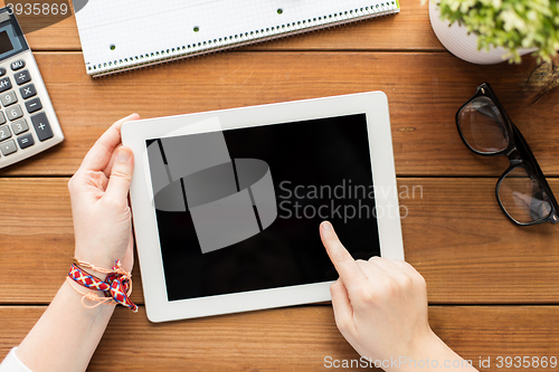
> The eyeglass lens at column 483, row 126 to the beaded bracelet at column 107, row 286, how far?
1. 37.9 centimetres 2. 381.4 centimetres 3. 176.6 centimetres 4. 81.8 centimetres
1
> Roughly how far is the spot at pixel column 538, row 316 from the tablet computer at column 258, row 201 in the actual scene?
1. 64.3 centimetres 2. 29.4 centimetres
2
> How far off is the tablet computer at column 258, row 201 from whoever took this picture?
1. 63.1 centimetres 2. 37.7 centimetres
2
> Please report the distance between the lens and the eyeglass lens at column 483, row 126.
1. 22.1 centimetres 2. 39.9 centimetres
2
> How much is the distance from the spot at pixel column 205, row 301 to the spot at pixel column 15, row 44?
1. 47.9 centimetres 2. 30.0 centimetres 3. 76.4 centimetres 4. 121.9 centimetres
2
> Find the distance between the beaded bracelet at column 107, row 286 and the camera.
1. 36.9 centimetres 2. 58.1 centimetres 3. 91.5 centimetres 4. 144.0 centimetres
1
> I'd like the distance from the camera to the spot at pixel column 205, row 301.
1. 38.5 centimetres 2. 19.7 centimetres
1
